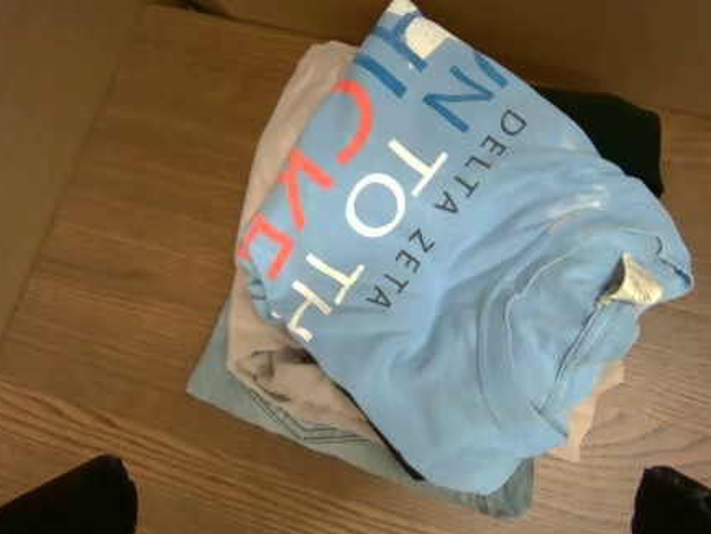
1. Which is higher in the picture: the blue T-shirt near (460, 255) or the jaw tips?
The blue T-shirt near (460, 255) is higher in the picture.
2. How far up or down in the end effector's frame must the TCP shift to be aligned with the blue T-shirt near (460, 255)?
It's 45 mm down.
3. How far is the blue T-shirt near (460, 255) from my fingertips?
It measures 233 mm.
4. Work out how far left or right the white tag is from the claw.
Maybe 138 mm to the right.
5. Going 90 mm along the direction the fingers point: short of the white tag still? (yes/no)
yes
